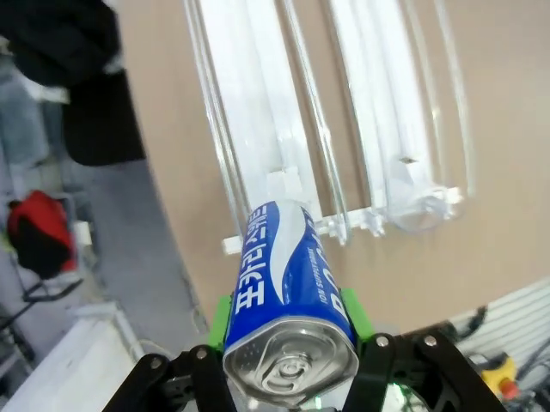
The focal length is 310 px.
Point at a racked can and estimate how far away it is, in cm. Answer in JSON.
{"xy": [289, 351], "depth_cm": 10.6}
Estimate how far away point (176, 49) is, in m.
0.248
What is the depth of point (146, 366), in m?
0.094
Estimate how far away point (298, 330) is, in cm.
10.2
